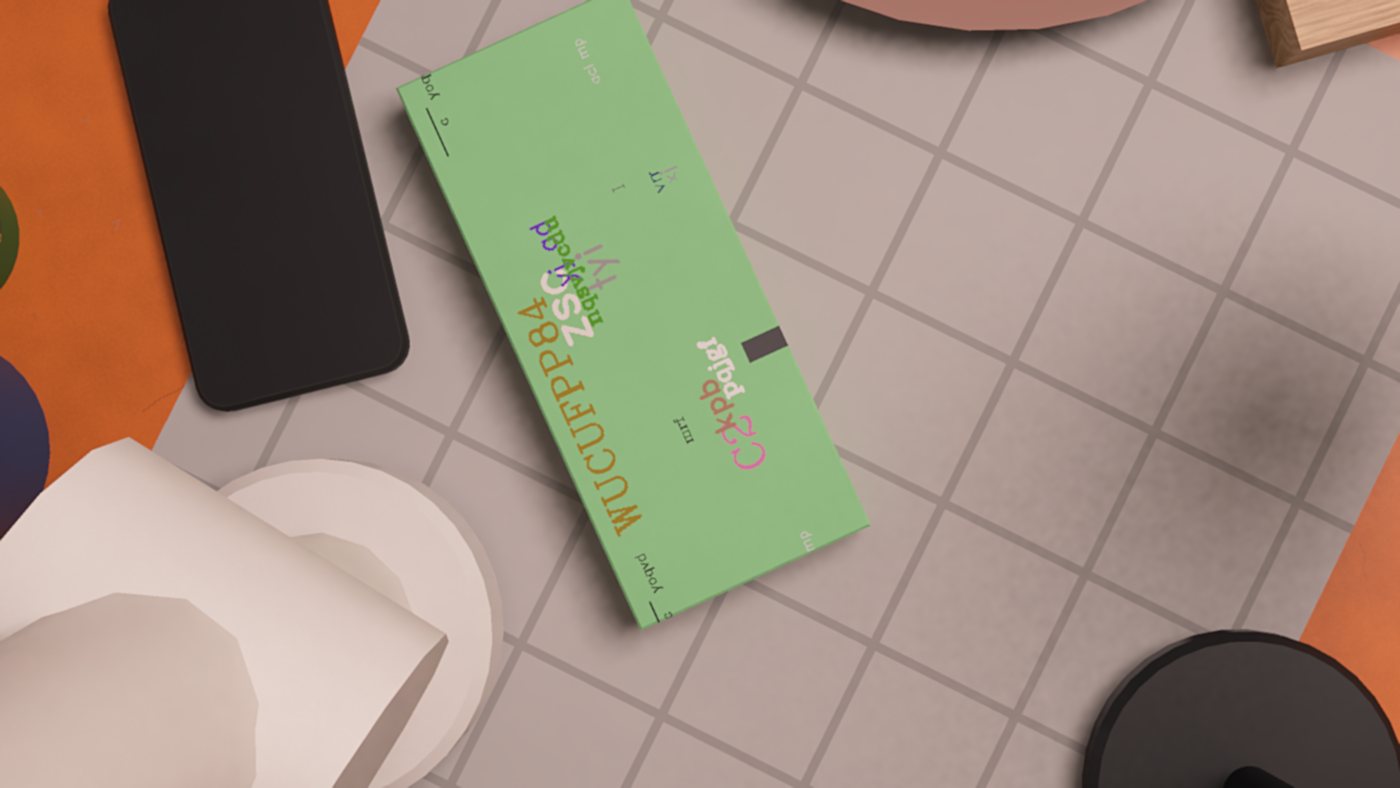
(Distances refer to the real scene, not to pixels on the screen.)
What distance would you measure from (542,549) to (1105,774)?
0.193 m

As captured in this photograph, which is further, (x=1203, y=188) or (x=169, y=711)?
(x=1203, y=188)

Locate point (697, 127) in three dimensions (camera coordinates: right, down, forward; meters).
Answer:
(-0.001, -0.088, 0.572)

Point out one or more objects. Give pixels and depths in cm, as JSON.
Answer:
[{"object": "box", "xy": [632, 308], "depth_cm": 54.7}]

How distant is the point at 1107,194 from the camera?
1.867ft

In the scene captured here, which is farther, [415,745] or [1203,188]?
[1203,188]

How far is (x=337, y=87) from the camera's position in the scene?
0.567 m

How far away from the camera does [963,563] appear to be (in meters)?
0.565

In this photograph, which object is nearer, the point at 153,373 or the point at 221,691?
the point at 221,691

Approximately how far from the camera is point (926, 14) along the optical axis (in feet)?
1.813

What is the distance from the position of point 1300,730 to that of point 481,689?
25.7cm

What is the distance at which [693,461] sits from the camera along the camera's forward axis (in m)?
0.544

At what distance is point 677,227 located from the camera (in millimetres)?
547

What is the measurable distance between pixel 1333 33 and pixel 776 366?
20.4 centimetres

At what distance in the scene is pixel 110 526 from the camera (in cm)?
38.6

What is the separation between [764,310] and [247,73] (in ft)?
0.613

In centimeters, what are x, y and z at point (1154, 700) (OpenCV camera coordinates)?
(14.4, 9.7, 54.8)

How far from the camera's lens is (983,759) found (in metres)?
0.562
